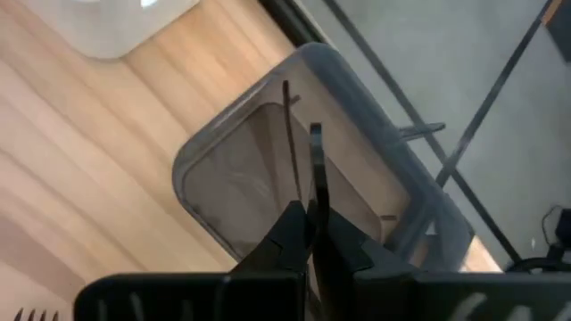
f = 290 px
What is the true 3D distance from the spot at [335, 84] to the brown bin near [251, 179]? 12.2 centimeters.
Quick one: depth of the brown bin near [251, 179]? 23.6 centimeters.
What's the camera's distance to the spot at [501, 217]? 174.5 centimeters.
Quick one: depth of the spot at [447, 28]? 177.3 centimeters.
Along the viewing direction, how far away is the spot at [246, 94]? 24.5 centimeters.
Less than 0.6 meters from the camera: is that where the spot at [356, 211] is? Yes.
